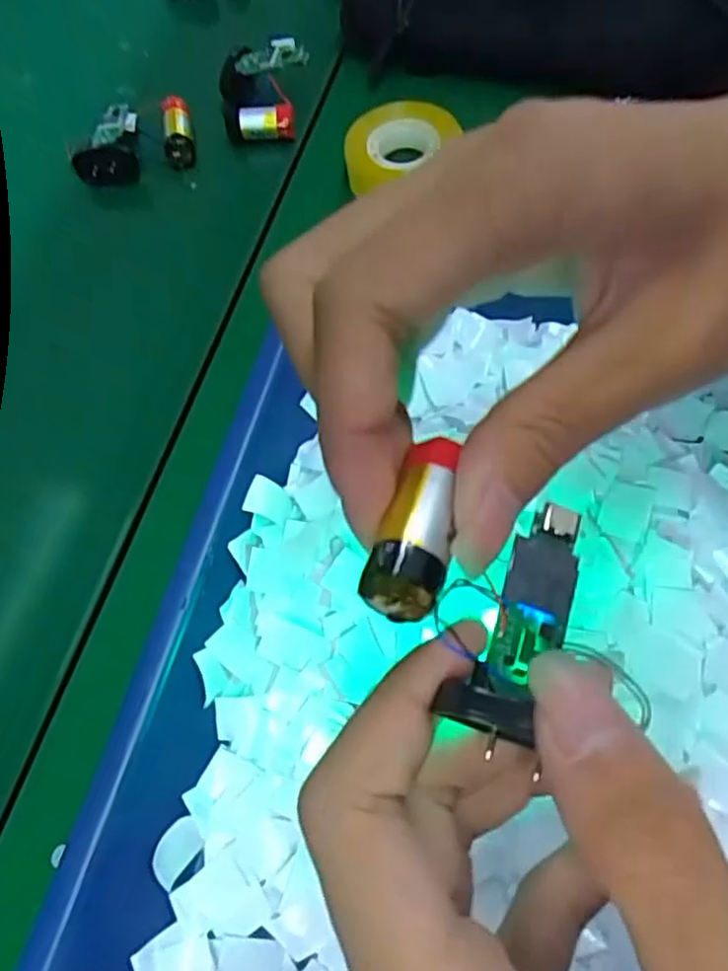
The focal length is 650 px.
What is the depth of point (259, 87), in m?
0.342
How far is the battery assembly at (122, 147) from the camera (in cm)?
35.4
